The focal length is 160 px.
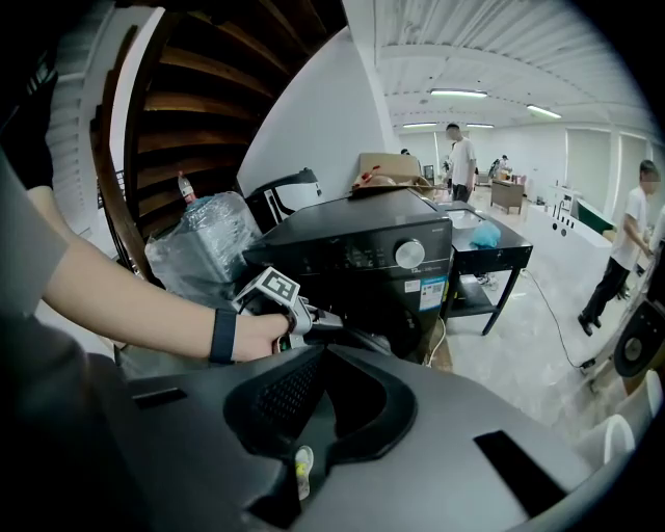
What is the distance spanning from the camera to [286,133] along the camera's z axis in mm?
1261

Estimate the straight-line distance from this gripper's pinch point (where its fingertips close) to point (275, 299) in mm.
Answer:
127

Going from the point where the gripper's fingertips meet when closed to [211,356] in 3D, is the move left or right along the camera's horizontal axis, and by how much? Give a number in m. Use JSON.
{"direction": "left", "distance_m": 0.133}

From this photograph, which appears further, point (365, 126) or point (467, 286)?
point (365, 126)

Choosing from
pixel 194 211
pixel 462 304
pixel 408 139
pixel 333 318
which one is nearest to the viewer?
pixel 333 318

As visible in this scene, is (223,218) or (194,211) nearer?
(194,211)

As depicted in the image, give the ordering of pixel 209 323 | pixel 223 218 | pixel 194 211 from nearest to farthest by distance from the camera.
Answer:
1. pixel 209 323
2. pixel 194 211
3. pixel 223 218

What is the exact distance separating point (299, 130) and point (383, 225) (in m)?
1.595

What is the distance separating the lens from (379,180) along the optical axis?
0.929m

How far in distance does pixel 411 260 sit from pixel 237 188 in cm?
212.0

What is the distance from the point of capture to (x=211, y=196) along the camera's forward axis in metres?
0.622

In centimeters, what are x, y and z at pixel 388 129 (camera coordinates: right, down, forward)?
(65.2, -152.9, 136.9)

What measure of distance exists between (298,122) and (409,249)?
5.536 feet

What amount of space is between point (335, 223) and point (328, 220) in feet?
0.182

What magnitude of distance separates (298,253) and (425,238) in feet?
0.968

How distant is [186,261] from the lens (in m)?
0.589

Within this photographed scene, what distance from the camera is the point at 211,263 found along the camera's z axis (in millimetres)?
629

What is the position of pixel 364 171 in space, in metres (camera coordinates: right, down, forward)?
(0.316, -0.864, 1.302)

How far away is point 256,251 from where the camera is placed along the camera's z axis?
440 millimetres

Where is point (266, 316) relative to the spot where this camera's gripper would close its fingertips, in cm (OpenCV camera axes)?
(-8.0, 1.6, 9.4)

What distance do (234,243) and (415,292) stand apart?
0.805 m

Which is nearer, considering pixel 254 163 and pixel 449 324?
pixel 449 324

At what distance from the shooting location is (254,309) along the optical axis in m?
0.225

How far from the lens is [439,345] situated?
0.767 meters

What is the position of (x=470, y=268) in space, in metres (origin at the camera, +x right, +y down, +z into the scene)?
(0.724, 0.015, 0.652)

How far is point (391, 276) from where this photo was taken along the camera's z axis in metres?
0.358

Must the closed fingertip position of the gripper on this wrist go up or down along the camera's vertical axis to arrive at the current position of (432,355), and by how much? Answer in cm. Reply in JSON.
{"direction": "down", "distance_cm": 46.1}
